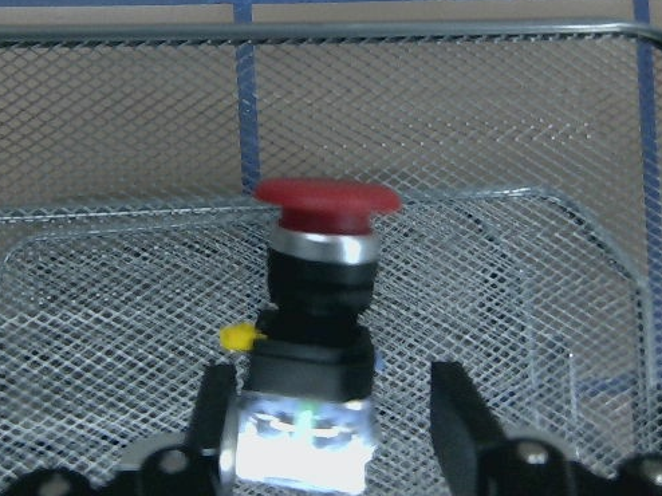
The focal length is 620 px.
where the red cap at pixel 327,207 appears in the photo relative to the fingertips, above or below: above
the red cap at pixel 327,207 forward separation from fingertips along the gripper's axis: 2.6 in
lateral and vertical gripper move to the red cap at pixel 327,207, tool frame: 0.1 in right, then 1.6 in up
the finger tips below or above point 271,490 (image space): above
